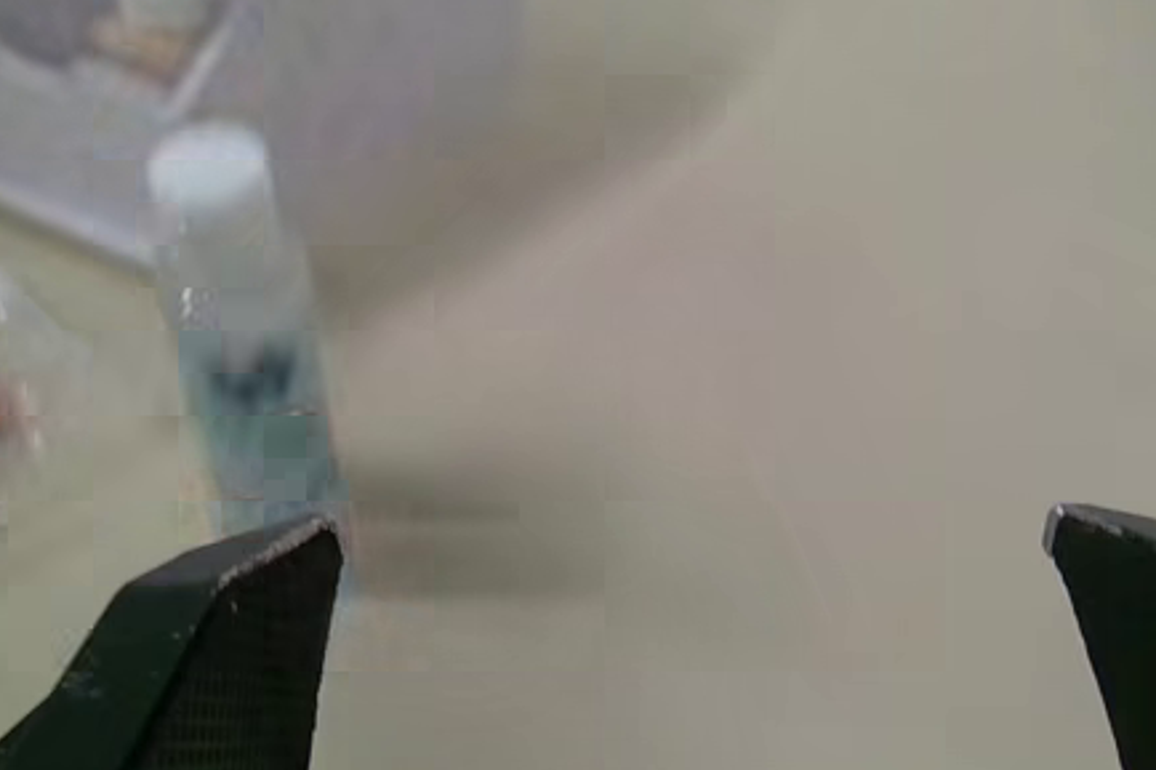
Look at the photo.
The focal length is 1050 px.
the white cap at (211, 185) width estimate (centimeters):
2
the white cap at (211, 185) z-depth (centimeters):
19
